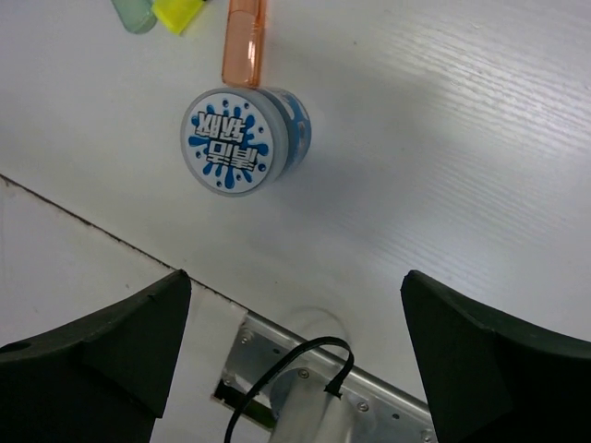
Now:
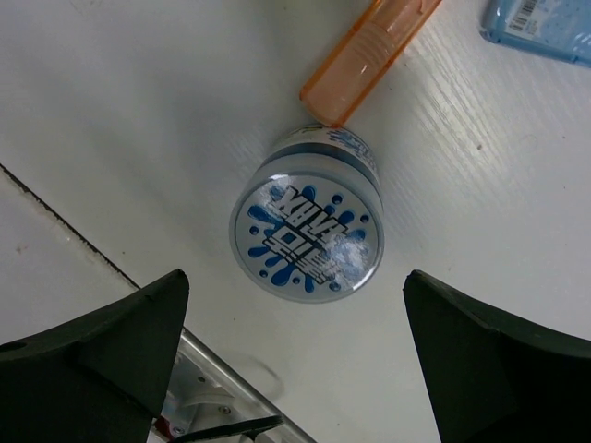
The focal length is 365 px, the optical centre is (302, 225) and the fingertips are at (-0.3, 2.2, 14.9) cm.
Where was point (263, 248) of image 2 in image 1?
[209, 164]
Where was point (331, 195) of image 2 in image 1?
[221, 102]
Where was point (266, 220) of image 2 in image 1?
[200, 143]
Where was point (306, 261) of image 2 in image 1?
[235, 159]
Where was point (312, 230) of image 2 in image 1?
[225, 133]
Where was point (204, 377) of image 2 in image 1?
[278, 348]
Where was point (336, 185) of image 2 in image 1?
[220, 94]
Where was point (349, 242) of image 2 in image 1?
[249, 128]
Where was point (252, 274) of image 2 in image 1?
[214, 189]
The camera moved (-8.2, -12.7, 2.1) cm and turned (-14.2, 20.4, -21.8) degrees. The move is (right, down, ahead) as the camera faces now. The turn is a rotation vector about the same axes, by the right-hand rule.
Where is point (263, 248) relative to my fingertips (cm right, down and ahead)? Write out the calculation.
Same point in image 1: (209, 164)
Lens distortion: small
Without the rotation = (209, 164) rotated by (14.2, -20.4, 21.8) degrees = (95, -23)
Disparity in y = -23 - 248 = -271 px
Pixels from centre = -23 - 225 = -248 px
Depth = (focal length × move down - pixels from centre × move ahead) / disparity = (365 × (-12.7) - (-248) × 2.1) / (-271) = (-4635.5 - (-520.8)) / (-271) = -4114.7 / (-271) = 15.2 cm
Right of the camera = (x - centre x) × depth / focal length = (263 - 302) × 15.2 / 365 = -1.6 cm
Down from the camera = (y - centre y) × depth / focal length = (248 - 225) × 15.2 / 365 = 1.0 cm
Offset = (right, down, depth) - fingertips = (-1.6, 1.0, 15.2) - (-0.3, 2.2, 14.9) = (-1.3, -1.2, 0.3) cm
Between the fingers? maybe
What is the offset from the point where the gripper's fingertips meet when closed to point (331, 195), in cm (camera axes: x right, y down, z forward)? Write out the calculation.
Same point in image 1: (221, 102)
Lens distortion: small
Without the rotation = (221, 102) rotated by (14.2, -20.4, 21.8) degrees = (137, -96)
Disparity in y = -96 - 195 = -291 px
Pixels from centre = -96 - 225 = -321 px
Depth = (focal length × move down - pixels from centre × move ahead) / disparity = (365 × (-12.7) - (-321) × 2.1) / (-291) = (-4635.5 - (-674.1)) / (-291) = -3961.4 / (-291) = 13.6 cm
Right of the camera = (x - centre x) × depth / focal length = (331 - 302) × 13.6 / 365 = 1.1 cm
Down from the camera = (y - centre y) × depth / focal length = (195 - 225) × 13.6 / 365 = -1.1 cm
Offset = (right, down, depth) - fingertips = (1.1, -1.1, 13.6) - (-0.3, 2.2, 14.9) = (1.4, -3.3, -1.3) cm
Between the fingers? no
